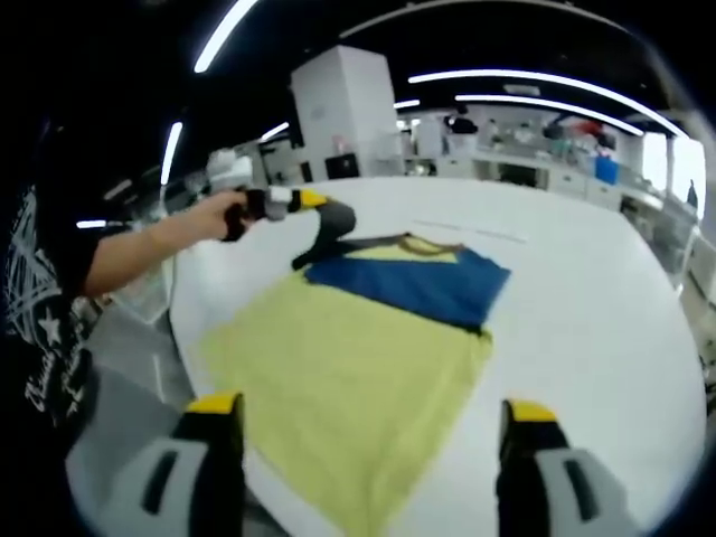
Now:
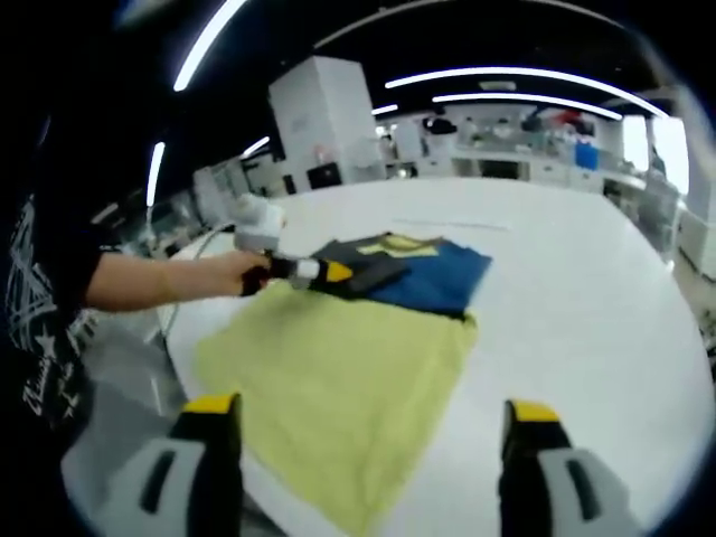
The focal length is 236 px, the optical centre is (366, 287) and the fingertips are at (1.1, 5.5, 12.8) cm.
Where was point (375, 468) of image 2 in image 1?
[381, 474]
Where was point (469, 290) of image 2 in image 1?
[486, 303]
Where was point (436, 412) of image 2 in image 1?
[447, 425]
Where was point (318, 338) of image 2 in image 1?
[328, 338]
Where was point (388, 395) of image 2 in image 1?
[400, 405]
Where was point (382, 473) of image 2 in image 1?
[388, 480]
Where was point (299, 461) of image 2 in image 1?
[304, 461]
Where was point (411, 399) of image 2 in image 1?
[422, 411]
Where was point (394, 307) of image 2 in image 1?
[410, 314]
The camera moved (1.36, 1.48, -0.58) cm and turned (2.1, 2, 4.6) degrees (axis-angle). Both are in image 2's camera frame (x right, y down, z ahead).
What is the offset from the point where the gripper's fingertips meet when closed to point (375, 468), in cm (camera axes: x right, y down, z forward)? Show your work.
In image 1: (381, 474)
Lens distortion: too large to triangulate
Estimated depth ≈ 14.7 cm
Right of the camera ≈ 0.7 cm
Down from the camera ≈ 14.4 cm
From the fingertips = (right, down, depth) - fingertips = (0.7, 14.4, 14.7) - (1.1, 5.5, 12.8) = (-0.4, 8.9, 1.9) cm
Would closing now pinch that exact spot? no
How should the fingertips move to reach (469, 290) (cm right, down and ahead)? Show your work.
In image 1: (486, 303)
Lens distortion: small
Without the rotation = (486, 303) rotated by (-2.1, -2, -4.6) degrees = (477, 302)
Disparity in y = 302 - 290 = 12 px
Pixels from centre = 302 - 287 = 15 px
Depth = (focal length · move down - pixels from centre · move ahead) / disparity = (236 · 1.48 - 15 · (-0.58)) / 12 = (349.28 - (-8.7)) / 12 = 357.98 / 12 = 29.8 cm
Right of the camera ≈ 13.8 cm
Down from the camera ≈ 0.3 cm
From the fingertips = (right, down, depth) - fingertips = (13.8, 0.3, 29.8) - (1.1, 5.5, 12.8) = (12.7, -5.2, 17.0) cm
Would closing now pinch that exact spot? no
